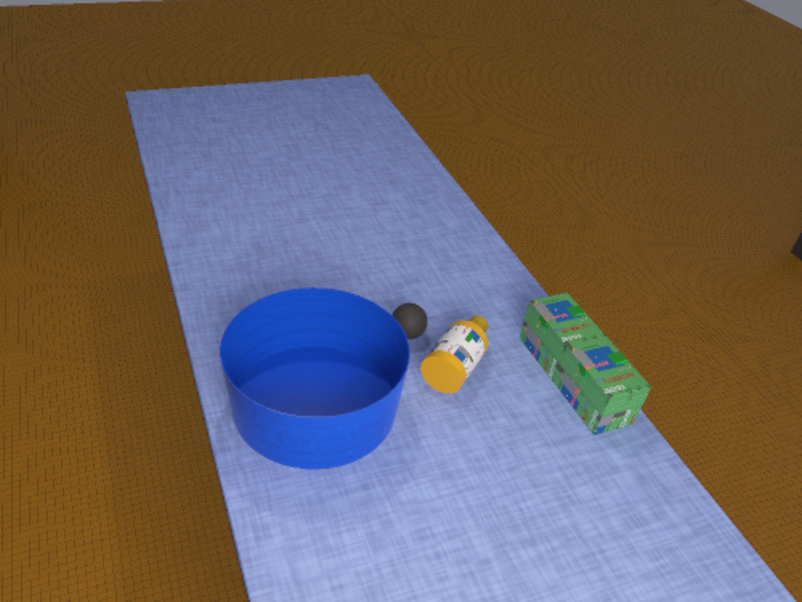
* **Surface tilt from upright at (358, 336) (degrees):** 5
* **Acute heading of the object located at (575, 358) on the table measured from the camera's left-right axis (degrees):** 67
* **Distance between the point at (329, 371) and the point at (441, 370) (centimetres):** 15.9
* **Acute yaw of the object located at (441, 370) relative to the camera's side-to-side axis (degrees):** 62
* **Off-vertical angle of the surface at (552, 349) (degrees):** 0
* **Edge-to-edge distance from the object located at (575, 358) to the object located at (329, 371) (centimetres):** 22.2
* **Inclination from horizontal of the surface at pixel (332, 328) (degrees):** 85
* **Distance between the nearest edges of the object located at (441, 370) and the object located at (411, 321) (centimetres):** 3.2
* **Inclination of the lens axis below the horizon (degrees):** 39
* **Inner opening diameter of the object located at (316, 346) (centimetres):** 23.4
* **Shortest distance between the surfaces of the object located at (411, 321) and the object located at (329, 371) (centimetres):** 5.9
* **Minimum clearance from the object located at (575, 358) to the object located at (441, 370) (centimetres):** 5.7
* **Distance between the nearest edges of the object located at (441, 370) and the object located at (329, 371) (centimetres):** 3.9
